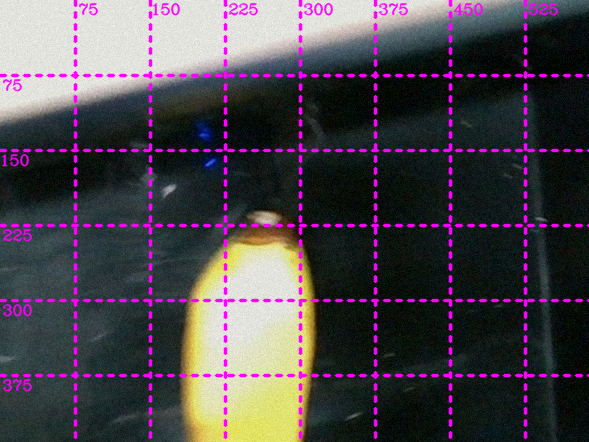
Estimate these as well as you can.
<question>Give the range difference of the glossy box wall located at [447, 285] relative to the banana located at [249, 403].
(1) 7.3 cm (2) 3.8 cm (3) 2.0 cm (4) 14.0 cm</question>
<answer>(2)</answer>
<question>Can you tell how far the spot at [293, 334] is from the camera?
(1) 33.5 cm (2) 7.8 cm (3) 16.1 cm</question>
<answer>(3)</answer>
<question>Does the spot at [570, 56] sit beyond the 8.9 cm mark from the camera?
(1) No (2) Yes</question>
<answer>(2)</answer>
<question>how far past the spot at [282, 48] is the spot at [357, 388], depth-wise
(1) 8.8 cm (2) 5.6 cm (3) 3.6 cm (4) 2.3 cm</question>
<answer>(3)</answer>
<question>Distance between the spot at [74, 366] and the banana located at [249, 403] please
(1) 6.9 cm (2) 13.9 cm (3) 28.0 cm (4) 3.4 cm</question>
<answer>(1)</answer>
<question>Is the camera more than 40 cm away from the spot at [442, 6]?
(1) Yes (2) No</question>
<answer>(2)</answer>
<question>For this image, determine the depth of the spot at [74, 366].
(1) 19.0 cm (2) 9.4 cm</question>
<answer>(1)</answer>
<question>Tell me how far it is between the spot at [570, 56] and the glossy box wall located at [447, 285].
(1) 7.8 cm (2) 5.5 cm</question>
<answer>(1)</answer>
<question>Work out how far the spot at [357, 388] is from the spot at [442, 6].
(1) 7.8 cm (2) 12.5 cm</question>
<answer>(2)</answer>
